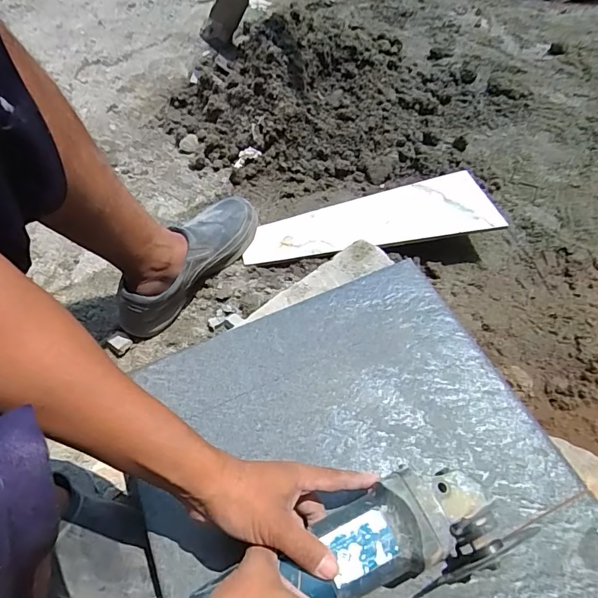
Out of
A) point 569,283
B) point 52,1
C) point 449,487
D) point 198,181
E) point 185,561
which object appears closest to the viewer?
point 449,487

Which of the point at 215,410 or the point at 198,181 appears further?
the point at 198,181

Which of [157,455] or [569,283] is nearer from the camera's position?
[157,455]

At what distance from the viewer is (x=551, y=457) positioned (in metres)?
0.430

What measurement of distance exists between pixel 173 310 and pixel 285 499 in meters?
0.365

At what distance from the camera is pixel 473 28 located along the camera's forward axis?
3.601 feet

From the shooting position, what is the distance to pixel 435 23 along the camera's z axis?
1131 mm

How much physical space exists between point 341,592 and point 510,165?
76.5 cm

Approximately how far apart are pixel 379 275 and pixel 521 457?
0.259 m

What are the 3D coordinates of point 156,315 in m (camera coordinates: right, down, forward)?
(-0.202, 0.024, 0.610)

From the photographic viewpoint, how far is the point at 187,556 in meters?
0.391

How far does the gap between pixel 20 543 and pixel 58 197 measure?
0.331m

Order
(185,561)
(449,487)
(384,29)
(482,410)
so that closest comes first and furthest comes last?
(449,487)
(185,561)
(482,410)
(384,29)

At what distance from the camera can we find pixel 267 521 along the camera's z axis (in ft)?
1.043

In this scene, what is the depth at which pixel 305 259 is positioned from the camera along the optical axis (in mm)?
666

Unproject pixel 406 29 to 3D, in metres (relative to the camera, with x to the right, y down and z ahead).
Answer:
(0.279, -0.701, 1.112)

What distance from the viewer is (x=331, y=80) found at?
0.866m

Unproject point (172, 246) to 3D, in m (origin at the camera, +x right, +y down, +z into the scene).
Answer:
(-0.169, -0.070, 0.570)

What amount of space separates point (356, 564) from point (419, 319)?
0.926 feet

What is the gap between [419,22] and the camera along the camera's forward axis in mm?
1124

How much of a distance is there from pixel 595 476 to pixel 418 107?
28.16 inches

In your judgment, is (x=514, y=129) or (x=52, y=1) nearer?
(x=514, y=129)

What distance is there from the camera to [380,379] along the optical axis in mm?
479
